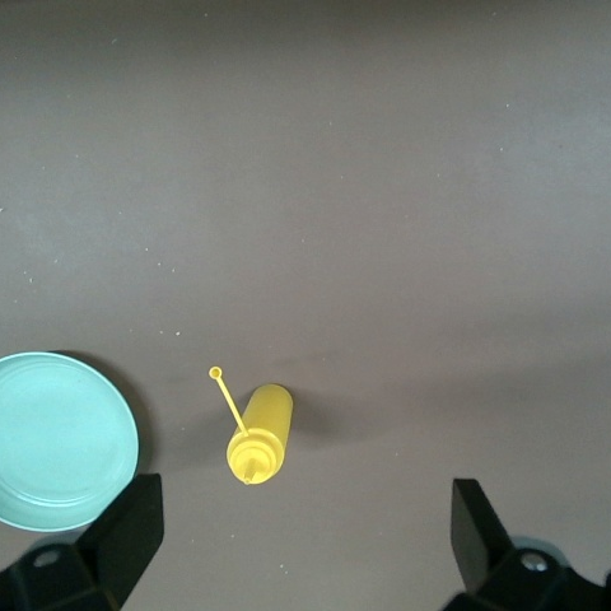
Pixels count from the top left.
Looking down the gripper's axis, how far ahead of the tips is the yellow squeeze bottle at 257,446? (Unit: m) Leave out the unit.
0.232
To grab the yellow squeeze bottle at 257,446, do I steer left or right?
left
